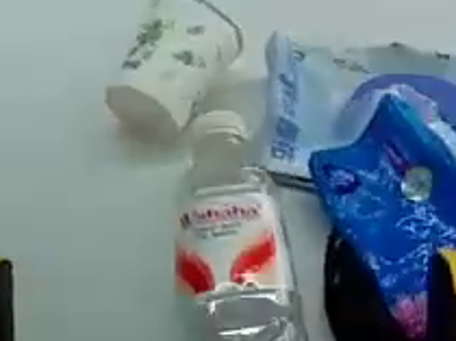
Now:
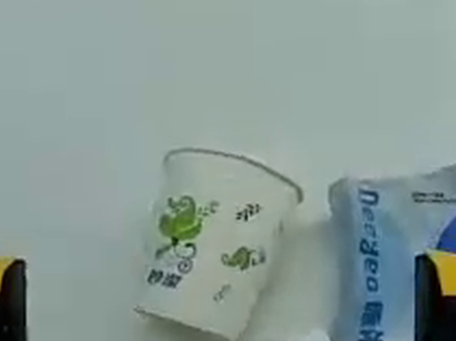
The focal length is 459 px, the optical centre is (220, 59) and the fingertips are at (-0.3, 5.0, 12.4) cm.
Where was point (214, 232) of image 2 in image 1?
[170, 38]
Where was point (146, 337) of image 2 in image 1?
[115, 140]
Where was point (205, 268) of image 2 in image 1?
[160, 58]
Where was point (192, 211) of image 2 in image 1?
[157, 25]
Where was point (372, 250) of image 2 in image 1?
[291, 85]
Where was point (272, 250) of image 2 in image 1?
[211, 65]
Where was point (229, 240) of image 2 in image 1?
[179, 44]
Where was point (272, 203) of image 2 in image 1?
[215, 30]
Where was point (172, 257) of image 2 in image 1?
[139, 52]
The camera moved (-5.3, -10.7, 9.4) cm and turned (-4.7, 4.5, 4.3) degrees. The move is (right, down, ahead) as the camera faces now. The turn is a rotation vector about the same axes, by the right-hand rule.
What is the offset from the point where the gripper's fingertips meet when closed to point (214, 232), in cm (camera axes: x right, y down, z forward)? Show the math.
In image 1: (170, 38)
Lens distortion: small
Corrected for the turn = (170, 38) rotated by (4.7, -4.5, -4.3) degrees = (130, 5)
Disparity in y = 5 - 232 = -227 px
Pixels from centre = 5 - 59 = -54 px
Depth = (focal length * move down - pixels from centre * move ahead) / disparity = (459 * (-10.7) - (-54) * 9.4) / (-227) = (-4911.3 - (-507.6)) / (-227) = -4403.7 / (-227) = 19.4 cm
Right of the camera: about -0.3 cm
Down from the camera: about 7.7 cm
Offset = (right, down, depth) - fingertips = (-0.3, 7.7, 19.4) - (-0.3, 5.0, 12.4) = (0.0, 2.7, 7.0) cm
Would closing now pinch that exact spot? no
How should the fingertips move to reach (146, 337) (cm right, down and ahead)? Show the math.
In image 1: (115, 140)
Lens distortion: too large to triangulate
Depth by eye: about 20.6 cm
Right of the camera: about -3.9 cm
Down from the camera: about 14.5 cm
Offset = (right, down, depth) - fingertips = (-3.9, 14.5, 20.6) - (-0.3, 5.0, 12.4) = (-3.6, 9.5, 8.2) cm
Would closing now pinch that exact spot? no
